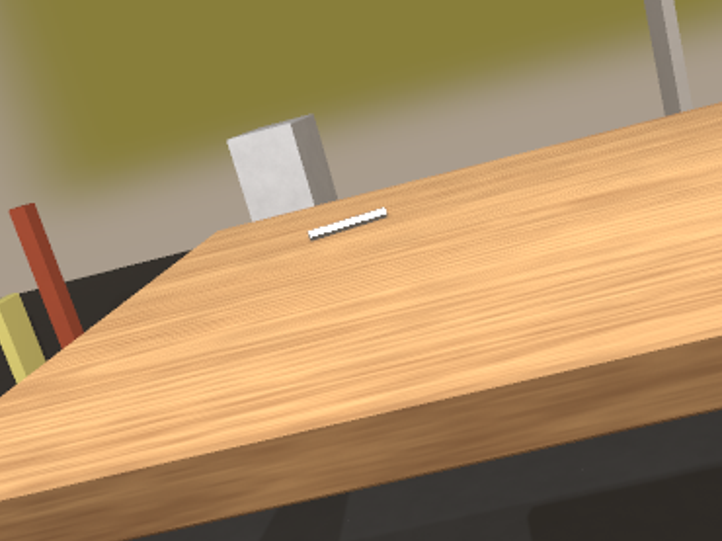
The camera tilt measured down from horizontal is 13°.
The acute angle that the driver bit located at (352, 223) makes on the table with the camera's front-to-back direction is 80°.
